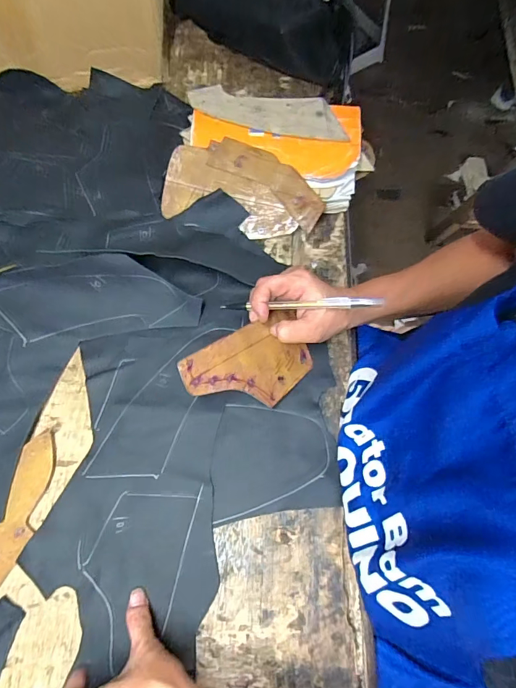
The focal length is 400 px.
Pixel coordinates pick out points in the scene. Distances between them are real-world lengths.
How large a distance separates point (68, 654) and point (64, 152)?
550 mm

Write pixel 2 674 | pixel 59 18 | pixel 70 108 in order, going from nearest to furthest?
pixel 2 674 → pixel 59 18 → pixel 70 108

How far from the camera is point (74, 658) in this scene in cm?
32.5

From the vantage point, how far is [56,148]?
516 mm

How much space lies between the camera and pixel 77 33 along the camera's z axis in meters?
0.490

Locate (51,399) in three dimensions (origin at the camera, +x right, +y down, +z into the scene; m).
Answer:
(-0.215, 0.058, 0.409)

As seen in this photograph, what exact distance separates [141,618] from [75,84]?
2.097 ft

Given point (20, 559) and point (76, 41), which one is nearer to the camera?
point (20, 559)

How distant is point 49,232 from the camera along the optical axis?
18.56 inches

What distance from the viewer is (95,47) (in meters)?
0.508

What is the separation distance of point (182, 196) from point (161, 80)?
21.2 cm

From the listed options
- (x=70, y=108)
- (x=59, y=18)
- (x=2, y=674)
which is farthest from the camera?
(x=70, y=108)

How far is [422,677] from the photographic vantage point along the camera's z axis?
0.361 meters

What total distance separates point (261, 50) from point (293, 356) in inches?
18.73

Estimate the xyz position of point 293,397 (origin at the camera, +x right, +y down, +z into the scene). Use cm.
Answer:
(3.6, 5.6, 40.7)

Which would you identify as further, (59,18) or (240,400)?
(59,18)

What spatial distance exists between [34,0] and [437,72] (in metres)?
1.613

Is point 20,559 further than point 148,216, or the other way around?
point 148,216

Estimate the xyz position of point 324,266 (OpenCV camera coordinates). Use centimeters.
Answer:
(7.8, -9.1, 47.2)

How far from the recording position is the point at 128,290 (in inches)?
16.96

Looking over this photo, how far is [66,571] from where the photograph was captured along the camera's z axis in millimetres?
349

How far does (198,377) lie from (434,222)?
1.327 metres

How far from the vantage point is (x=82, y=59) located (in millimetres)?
520
